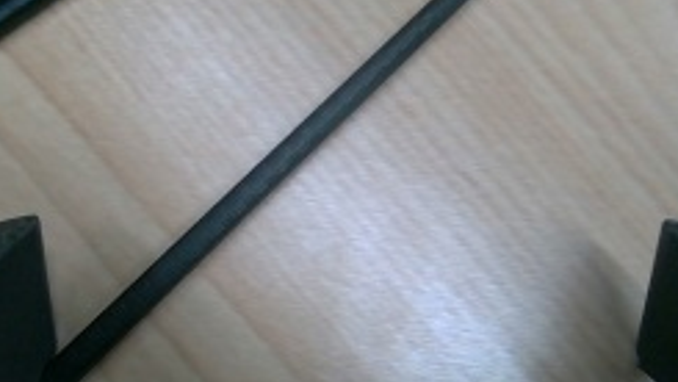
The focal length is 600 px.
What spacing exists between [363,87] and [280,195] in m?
0.025

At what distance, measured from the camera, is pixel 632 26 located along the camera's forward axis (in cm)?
11.9

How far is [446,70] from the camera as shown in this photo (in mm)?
112

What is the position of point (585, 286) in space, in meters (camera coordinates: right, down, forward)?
(0.040, 0.016, 0.102)

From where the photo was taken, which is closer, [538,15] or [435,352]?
[435,352]

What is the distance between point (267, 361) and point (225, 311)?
10mm

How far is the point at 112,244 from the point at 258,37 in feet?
0.150

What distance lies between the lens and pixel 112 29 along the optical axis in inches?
4.26

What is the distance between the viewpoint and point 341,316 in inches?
3.80

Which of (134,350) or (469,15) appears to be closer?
(134,350)

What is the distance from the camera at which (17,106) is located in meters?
0.102

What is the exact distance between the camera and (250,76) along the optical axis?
0.354ft

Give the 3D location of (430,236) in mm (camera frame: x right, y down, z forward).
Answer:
(15, 8, 102)

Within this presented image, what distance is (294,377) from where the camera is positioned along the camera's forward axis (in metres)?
0.093

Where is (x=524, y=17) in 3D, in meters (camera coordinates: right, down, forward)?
(0.035, -0.033, 0.117)

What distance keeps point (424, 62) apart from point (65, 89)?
0.065 metres

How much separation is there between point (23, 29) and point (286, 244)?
6.3 cm

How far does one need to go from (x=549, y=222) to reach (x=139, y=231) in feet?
0.227

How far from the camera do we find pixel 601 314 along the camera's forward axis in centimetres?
10.1

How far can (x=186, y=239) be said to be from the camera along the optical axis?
9.7 centimetres
